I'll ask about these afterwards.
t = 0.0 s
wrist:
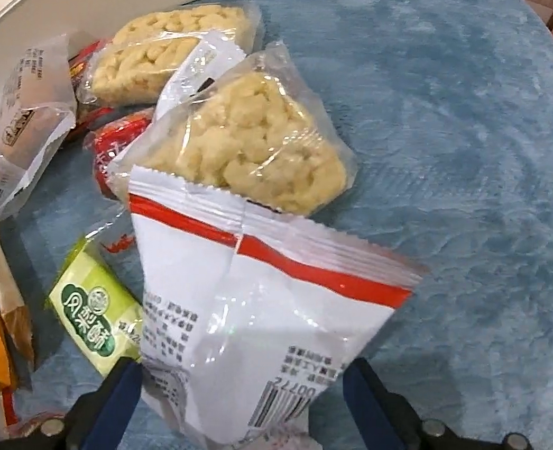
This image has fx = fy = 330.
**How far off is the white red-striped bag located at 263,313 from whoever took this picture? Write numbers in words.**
Three inches.

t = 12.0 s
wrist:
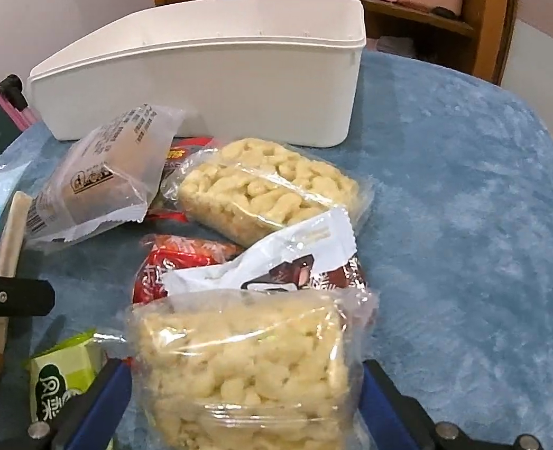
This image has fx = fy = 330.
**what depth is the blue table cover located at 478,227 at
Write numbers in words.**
Seven inches.

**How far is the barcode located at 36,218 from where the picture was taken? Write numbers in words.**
Six inches.

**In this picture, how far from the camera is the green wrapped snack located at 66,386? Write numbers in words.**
Four inches.

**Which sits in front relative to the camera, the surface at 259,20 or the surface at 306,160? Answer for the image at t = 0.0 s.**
The surface at 306,160.

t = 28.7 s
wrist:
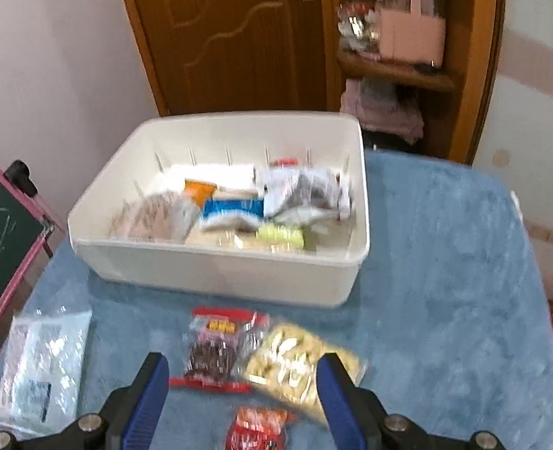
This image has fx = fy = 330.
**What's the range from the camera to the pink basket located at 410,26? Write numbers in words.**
Twenty-six inches.

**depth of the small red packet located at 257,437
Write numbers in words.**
Eight inches.

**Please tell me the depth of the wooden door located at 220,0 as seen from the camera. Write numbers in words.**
Forty-three inches.

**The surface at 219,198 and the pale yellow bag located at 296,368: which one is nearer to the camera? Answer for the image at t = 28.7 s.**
The pale yellow bag located at 296,368.

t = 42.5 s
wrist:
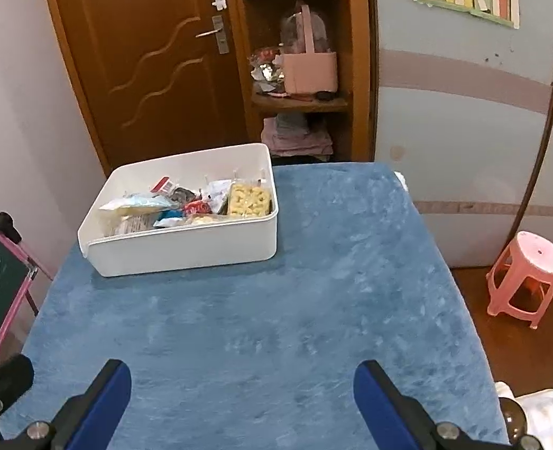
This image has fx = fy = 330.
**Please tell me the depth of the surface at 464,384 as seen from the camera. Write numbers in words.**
Twelve inches.

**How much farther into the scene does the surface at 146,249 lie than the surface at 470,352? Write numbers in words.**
Four inches.

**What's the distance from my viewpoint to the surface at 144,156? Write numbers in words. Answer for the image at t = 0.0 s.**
Four inches.

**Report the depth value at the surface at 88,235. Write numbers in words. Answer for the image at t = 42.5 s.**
Eighteen inches.

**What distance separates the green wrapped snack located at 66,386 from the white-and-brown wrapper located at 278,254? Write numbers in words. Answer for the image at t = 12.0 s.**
Four inches.

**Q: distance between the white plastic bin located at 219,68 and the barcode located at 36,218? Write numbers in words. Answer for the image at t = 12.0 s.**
Six inches.

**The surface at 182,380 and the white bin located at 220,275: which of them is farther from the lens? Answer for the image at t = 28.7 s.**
The white bin located at 220,275.

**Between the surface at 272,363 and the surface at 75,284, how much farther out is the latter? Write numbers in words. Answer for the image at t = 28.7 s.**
Four inches.

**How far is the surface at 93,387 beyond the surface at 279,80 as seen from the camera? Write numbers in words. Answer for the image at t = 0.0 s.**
One inch.

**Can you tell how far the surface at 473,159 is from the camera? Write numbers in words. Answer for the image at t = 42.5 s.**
Thirty-eight inches.

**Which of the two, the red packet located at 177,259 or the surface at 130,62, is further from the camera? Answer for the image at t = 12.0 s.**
The surface at 130,62.

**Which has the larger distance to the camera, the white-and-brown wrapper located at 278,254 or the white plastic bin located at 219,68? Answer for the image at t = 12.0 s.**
The white plastic bin.

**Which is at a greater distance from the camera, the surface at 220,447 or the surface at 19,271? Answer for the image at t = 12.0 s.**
The surface at 19,271.

